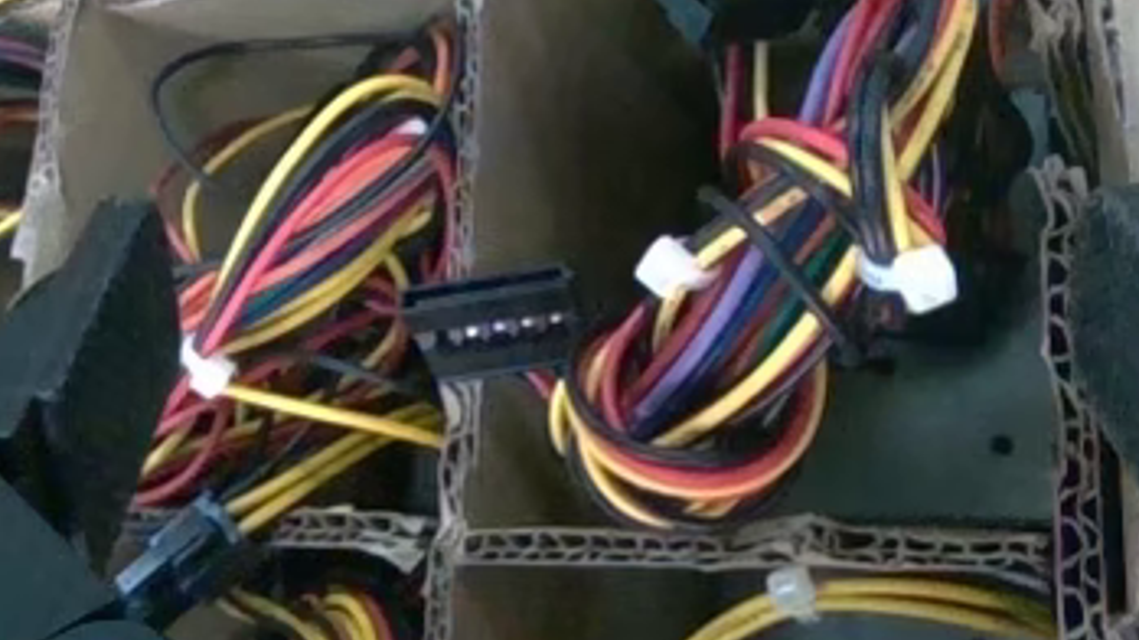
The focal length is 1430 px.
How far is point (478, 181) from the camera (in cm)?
20.0
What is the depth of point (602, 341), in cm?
15.5
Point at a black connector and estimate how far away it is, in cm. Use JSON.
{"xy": [494, 321], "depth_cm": 18.2}
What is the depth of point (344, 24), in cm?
24.8
